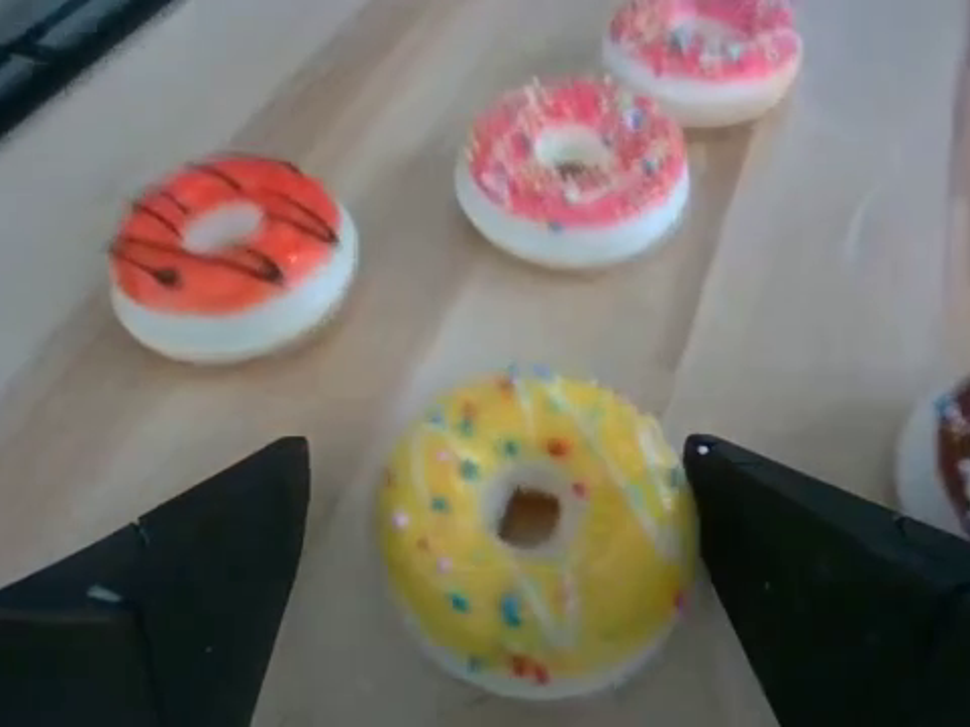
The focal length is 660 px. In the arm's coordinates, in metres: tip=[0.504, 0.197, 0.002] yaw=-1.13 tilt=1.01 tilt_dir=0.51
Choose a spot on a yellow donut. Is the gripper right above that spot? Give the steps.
Yellow donut: pixel (536, 530)
Spot straight below the gripper: (512, 471)
Offset right in the picture ≈ 0.003 m
Offset up in the picture ≈ -0.012 m
Picture right, in the arm's axes = (cos(yaw), sin(yaw)) = (cos(-1.13), sin(-1.13)) = (0.427, -0.904)
Picture up, in the arm's axes = (-sin(yaw), cos(yaw)) = (0.904, 0.427)
Move = offset right * picture right + offset up * picture up = 0.003 * (0.427, -0.904) + (-0.012) * (0.904, 0.427) = (-0.010, -0.008) m
New position = tip + move = (0.504, 0.197) + (-0.010, -0.008) = (0.494, 0.189) m
Length of the move = sqrt((-0.010)^2 + (-0.008)^2) = 0.013 m
Lined up (within 0.02 m)? 0.013 < 0.02, so yes
